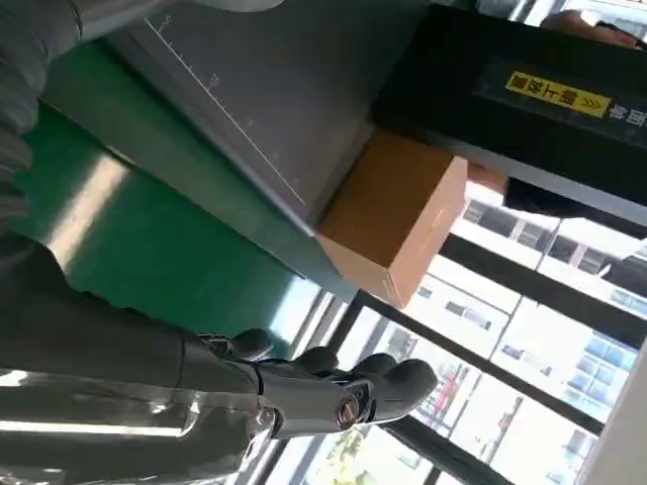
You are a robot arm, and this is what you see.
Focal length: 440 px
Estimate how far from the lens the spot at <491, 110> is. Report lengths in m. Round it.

0.43 metres

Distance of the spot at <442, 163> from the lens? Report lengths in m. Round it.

0.51 metres

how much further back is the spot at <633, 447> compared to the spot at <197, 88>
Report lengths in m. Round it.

1.57 metres

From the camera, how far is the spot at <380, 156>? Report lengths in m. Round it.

0.51 metres

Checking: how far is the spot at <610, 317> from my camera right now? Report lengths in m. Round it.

2.16 metres

